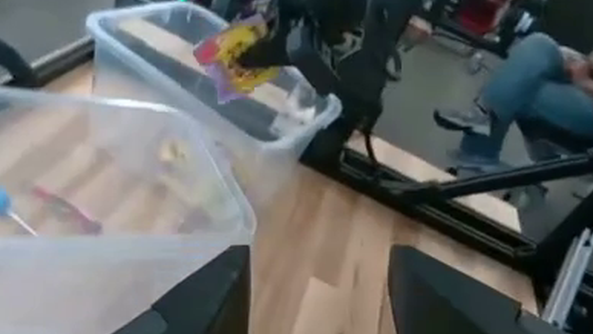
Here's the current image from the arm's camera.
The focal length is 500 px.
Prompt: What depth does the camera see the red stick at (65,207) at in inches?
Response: 19.6 inches

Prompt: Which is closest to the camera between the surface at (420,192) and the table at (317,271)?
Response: the table at (317,271)

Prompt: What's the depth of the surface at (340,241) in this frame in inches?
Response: 24.9 inches

